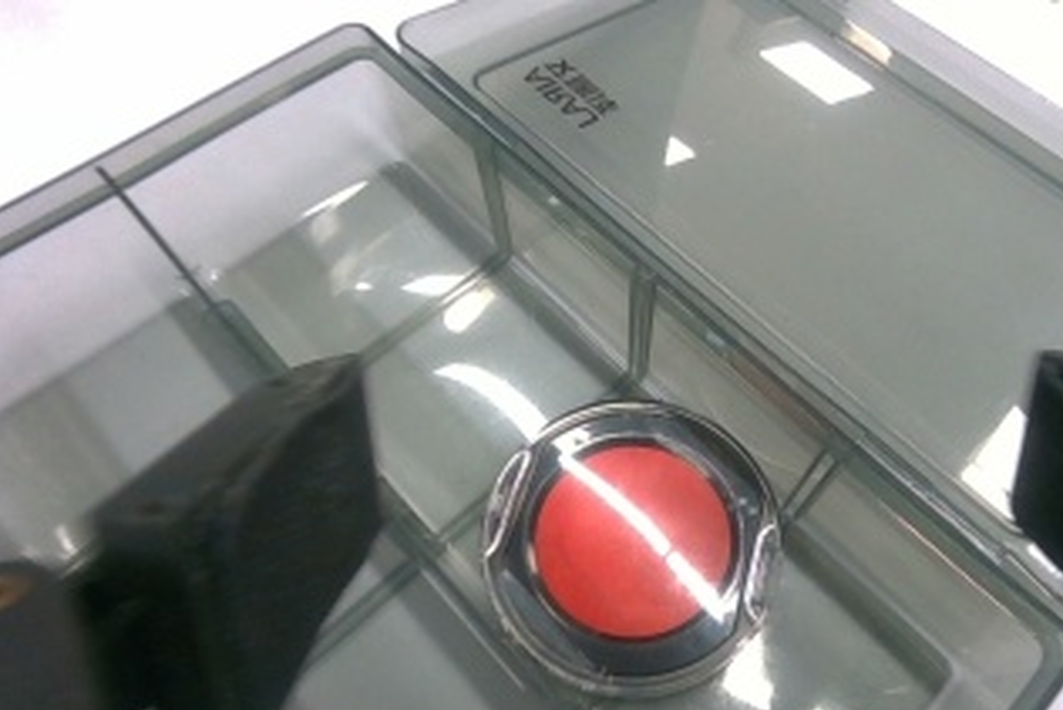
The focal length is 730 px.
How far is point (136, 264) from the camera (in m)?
0.187
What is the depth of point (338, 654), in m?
0.147
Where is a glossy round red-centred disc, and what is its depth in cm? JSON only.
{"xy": [634, 546], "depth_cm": 15.1}
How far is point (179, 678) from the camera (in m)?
0.061
